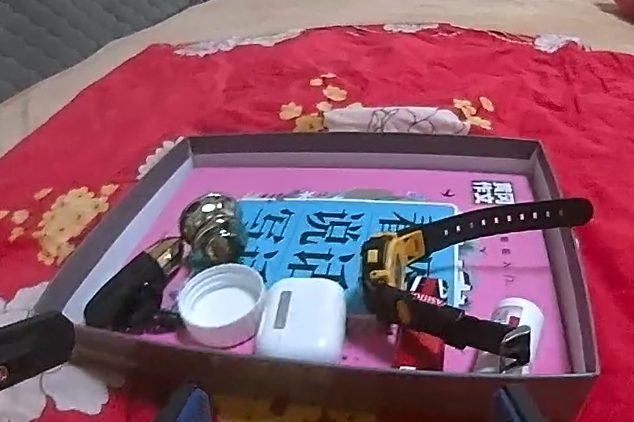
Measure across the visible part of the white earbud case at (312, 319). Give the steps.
True size ≈ 4.2 cm
Opposite edges: (262, 314), (346, 323)
Size in the image = √((346 − 262)² + (323 − 314)²) = 84 px
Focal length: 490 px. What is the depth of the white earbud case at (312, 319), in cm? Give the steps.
Depth = focal length × true size / size in the image = 490 × 4.2 / 84 = 24.5 cm
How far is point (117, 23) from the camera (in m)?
0.948
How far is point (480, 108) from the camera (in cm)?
46.6
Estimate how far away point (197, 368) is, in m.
0.224
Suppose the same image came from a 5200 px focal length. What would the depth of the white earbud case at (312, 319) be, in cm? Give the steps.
Depth = focal length × true size / size in the image = 5200 × 4.2 / 84 = 260.0 cm
